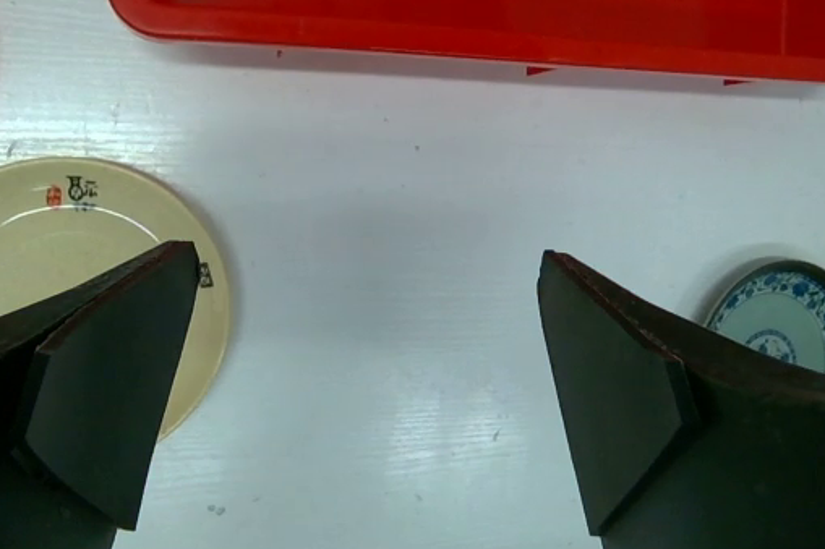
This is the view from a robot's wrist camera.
Say left or right: where is the cream plate at pixel (x=29, y=229) relative to the gripper in the picture?
left
i'm wondering: would 7.9 in forward take the fingertips past the cream plate at pixel (x=29, y=229)?
Yes.
